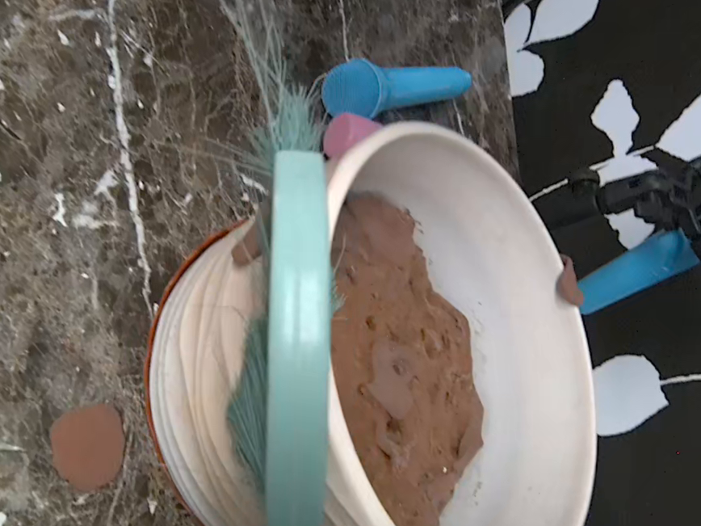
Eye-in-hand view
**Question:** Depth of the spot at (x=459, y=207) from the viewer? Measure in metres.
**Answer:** About 0.322 m

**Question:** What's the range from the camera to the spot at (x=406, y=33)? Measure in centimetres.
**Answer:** About 62.0 cm

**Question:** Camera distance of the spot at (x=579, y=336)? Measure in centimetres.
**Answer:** About 31.9 cm

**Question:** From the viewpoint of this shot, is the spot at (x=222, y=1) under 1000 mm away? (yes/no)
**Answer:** Yes

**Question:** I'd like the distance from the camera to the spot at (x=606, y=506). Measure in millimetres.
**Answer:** About 584 mm

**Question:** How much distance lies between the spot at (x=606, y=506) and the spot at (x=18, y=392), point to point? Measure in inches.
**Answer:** About 22.4 in

